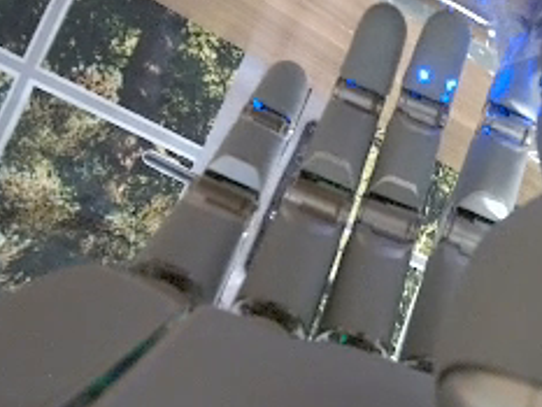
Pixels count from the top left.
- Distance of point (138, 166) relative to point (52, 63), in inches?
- Around 3.2 inches
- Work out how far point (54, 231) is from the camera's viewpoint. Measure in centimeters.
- Around 42.4 centimeters
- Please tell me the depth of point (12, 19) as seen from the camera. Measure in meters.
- Around 0.416 meters
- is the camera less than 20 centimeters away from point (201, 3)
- No
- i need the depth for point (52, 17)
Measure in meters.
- Around 0.417 meters
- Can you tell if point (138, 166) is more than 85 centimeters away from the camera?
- No
